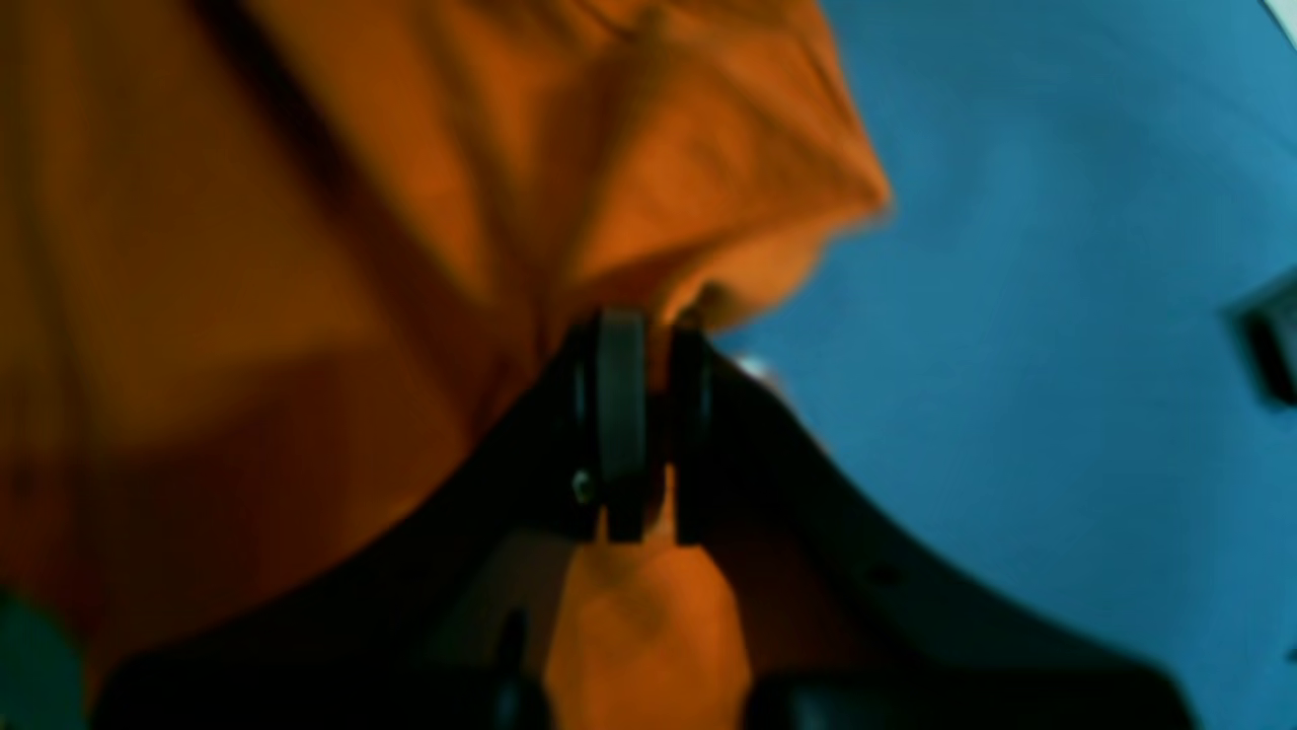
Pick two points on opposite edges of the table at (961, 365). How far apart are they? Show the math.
Actual size ≈ 16.9 cm
Opposite edges: (768, 365), (1244, 365)
Apparent size = 1244 - 768 = 476 px
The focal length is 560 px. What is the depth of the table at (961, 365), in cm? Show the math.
Distance from the camera = focal length * actual size / apparent size = 560 * 16.9 / 476 = 19.9 cm
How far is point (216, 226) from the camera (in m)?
0.133
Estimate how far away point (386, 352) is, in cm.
13.3
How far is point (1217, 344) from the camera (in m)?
0.192
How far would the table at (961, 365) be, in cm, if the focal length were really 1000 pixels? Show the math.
Distance from the camera = focal length * actual size / apparent size = 1000 * 16.9 / 476 = 35.5 cm
